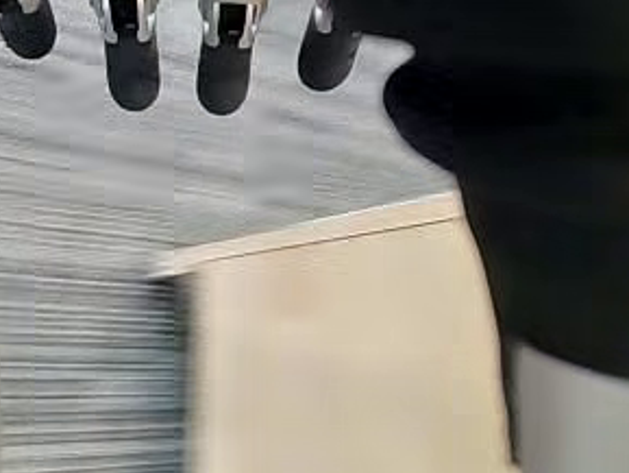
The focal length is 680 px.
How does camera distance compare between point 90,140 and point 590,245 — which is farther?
point 90,140

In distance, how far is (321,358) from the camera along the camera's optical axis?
47.6 centimetres

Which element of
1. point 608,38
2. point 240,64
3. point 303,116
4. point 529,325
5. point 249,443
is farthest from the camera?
point 303,116

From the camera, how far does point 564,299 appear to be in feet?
0.24

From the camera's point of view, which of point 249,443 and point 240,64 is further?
point 249,443

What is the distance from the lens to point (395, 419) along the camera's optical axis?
0.43m

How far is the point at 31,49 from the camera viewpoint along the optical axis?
0.16 meters

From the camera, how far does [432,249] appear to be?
0.42 meters

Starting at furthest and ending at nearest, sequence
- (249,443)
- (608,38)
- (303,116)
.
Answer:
(303,116)
(249,443)
(608,38)

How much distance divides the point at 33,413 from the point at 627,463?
539mm

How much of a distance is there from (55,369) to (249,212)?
9.67 inches

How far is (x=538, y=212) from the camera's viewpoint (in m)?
0.07

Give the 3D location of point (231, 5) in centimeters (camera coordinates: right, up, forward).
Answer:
(-1.9, 5.2, 15.1)

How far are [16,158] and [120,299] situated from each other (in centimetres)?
15.4

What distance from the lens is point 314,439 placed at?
477 mm

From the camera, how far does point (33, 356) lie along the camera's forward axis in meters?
0.53

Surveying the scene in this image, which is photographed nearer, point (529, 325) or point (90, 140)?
point (529, 325)

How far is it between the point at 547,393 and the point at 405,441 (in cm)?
36.0

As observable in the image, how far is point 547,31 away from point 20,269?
0.54 meters

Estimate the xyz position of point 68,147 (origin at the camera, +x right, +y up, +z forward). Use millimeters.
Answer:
(-211, 77, 559)

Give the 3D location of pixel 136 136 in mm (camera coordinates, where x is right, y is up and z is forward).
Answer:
(-163, 92, 604)

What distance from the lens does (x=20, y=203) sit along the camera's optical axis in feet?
1.73
